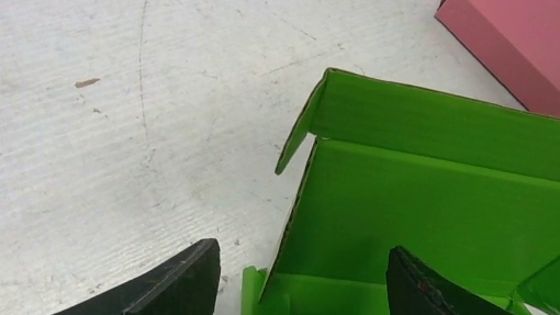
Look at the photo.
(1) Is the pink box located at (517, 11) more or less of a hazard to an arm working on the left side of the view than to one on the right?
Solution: Less
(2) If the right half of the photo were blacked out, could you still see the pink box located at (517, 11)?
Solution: No
